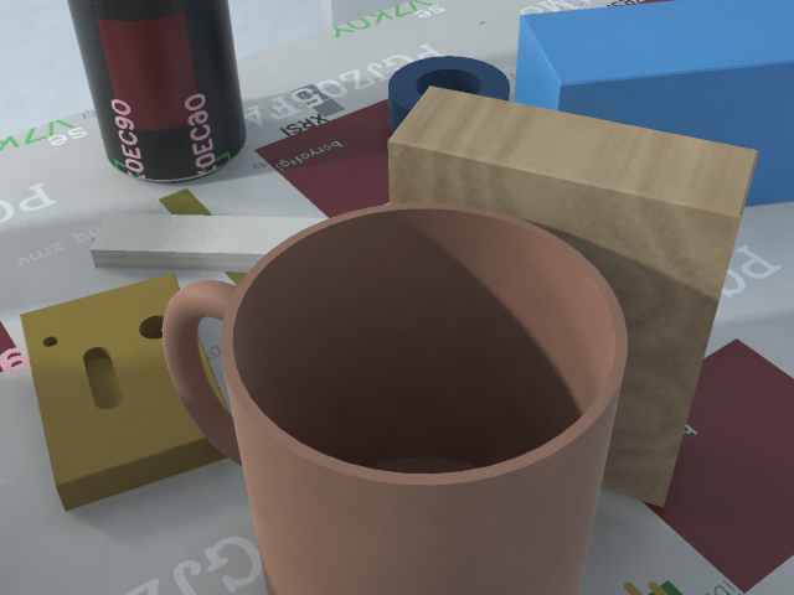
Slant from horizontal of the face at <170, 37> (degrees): 90
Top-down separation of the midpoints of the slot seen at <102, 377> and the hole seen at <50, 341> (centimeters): 2.9
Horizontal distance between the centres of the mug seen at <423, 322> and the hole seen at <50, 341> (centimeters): 16.0
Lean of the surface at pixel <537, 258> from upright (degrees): 0
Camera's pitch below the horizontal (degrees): 42
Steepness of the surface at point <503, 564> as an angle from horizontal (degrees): 90
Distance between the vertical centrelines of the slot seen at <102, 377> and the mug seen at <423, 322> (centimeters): 13.1
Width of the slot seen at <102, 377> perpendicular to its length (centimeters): 0.9
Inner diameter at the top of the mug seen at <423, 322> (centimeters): 8.7
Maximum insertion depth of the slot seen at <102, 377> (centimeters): 0.5
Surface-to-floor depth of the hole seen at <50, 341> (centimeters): 0.4
